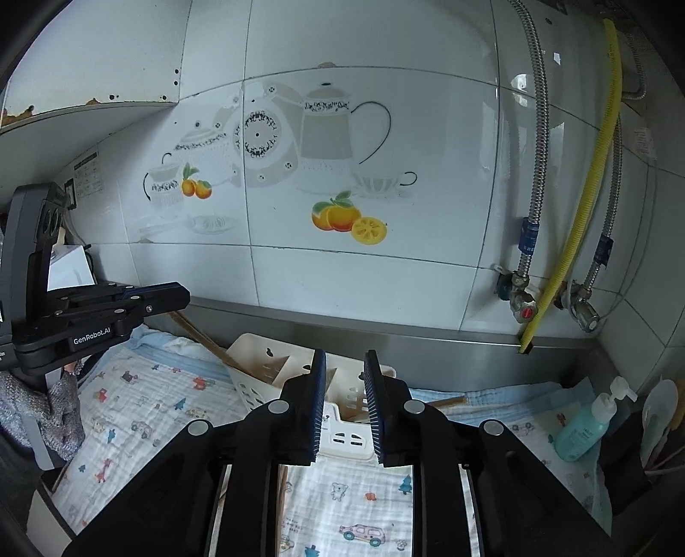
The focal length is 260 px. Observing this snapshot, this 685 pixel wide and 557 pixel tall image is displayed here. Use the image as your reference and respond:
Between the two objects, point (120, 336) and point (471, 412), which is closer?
point (120, 336)

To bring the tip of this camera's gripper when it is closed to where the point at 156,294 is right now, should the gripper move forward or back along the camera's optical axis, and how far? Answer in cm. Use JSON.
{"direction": "forward", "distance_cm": 3.1}

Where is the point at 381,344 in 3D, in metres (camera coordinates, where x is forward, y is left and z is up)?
(0.392, -0.061, -0.080)

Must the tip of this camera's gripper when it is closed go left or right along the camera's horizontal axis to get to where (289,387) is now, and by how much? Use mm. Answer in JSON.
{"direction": "left", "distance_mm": 21}

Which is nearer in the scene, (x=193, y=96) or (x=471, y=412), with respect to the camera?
(x=193, y=96)

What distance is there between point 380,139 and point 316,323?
27.6 centimetres

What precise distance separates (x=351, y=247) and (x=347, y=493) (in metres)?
0.330

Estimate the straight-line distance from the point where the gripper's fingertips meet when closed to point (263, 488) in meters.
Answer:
0.084

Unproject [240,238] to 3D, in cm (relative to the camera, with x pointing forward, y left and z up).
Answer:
(37.7, 15.4, 8.2)

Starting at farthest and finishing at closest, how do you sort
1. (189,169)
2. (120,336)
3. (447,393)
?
1. (447,393)
2. (189,169)
3. (120,336)

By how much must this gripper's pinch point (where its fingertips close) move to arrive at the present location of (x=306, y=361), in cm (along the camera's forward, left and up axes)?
(18.6, 4.4, -4.9)

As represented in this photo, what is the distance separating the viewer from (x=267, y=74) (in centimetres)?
24.8

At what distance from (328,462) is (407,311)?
249 millimetres

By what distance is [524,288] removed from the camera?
0.945 ft

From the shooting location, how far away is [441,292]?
0.360 meters

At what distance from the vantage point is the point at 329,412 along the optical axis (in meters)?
0.252

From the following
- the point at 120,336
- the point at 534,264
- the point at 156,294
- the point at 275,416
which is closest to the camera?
the point at 275,416

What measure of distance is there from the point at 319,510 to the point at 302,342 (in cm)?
26.0

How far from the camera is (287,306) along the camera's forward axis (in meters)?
0.424

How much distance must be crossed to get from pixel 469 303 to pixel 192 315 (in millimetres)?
483

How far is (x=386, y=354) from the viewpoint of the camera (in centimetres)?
39.9

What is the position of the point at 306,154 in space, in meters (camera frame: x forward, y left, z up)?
(0.301, 0.045, 0.174)

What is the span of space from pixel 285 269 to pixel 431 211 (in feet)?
0.737

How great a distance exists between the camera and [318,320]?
408 mm

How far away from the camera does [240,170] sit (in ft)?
1.062

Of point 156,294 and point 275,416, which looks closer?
point 275,416

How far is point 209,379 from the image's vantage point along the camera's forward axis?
0.418 metres
